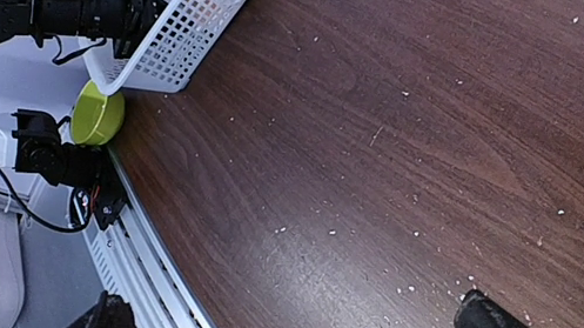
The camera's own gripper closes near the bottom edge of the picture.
Q: Going 76 centimetres along the direction the fingers point: short of the white basket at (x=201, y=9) still?
A: No.
Q: lateral offset of the white basket from the gripper fingers, in cm? Answer in a sentence.
A: Measured left/right from the fingertips, the white basket sits 10.1 centimetres to the left.
Q: wrist view, how much up or down to line the jaws with the white basket, in cm? Answer in a sentence.
A: Aligning the fingers with the white basket, as seen in the wrist camera, takes a vertical move of 1.3 centimetres up.
